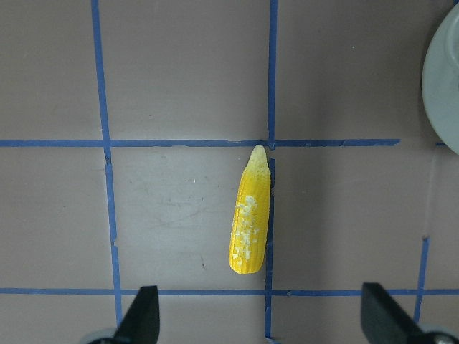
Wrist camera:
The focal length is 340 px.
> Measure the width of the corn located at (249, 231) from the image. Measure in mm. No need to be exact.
45
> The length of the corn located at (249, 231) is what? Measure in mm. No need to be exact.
177
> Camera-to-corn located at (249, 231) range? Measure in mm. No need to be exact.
445
